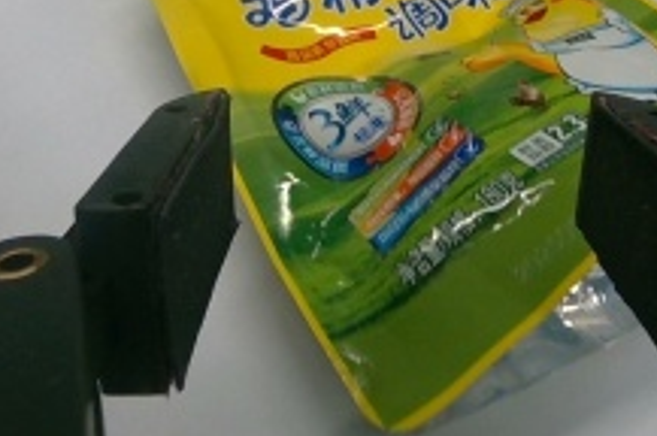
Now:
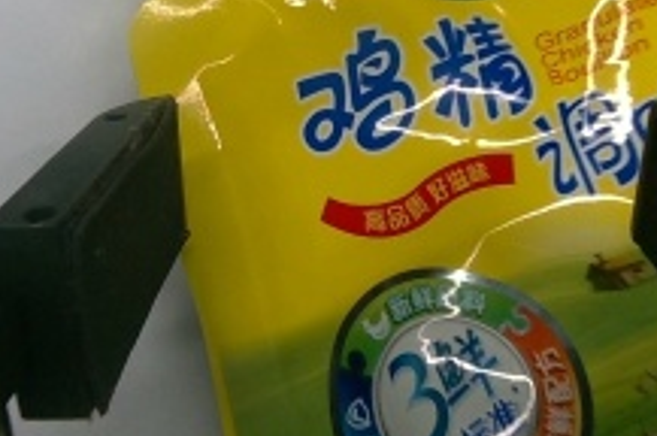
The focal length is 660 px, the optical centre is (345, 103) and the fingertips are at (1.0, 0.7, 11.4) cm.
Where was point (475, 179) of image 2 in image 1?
[352, 38]
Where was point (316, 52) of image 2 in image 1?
out of view
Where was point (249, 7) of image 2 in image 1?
out of view
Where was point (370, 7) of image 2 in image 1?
out of view
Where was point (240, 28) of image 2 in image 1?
out of view
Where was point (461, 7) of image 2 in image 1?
out of view
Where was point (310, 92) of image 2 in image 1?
[247, 1]
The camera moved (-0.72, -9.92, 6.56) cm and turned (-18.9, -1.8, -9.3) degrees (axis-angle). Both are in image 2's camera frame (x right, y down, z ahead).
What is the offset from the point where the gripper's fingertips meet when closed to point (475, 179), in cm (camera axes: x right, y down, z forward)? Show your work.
In image 1: (352, 38)
Lens distortion: small
Without the rotation = (352, 38) rotated by (18.9, 1.8, 9.3) degrees = (405, -193)
Parallax in y = -193 - 179 = -372 px
Pixels from centre = -193 - 103 = -296 px
Depth = (focal length × move down - pixels from centre × move ahead) / parallax = (660 × (-9.92) - (-296) × 6.56) / (-372) = (-6547.2 - (-1941.76)) / (-372) = -4605.44 / (-372) = 12.4 cm
Right of the camera = (x - centre x) × depth / focal length = (475 - 345) × 12.4 / 660 = 2.4 cm
Down from the camera = (y - centre y) × depth / focal length = (179 - 103) × 12.4 / 660 = 1.4 cm
From the fingertips = (right, down, depth) - fingertips = (2.4, 1.4, 12.4) - (1.0, 0.7, 11.4) = (1.4, 0.7, 1.0) cm
Is that point where the fingertips would close? maybe
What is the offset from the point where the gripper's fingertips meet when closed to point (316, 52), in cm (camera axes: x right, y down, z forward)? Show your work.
In image 1: out of view, so can't triangulate
Estimated depth ≈ 12.2 cm
Right of the camera = (x - centre x) × depth / focal length = (316 - 345) × 12.2 / 660 = -0.5 cm
Down from the camera = (y - centre y) × depth / focal length = (52 - 103) × 12.2 / 660 = -0.9 cm
From the fingertips = (right, down, depth) - fingertips = (-0.5, -0.9, 12.2) - (1.0, 0.7, 11.4) = (-1.5, -1.6, 0.8) cm
Is that point where the fingertips would close? maybe
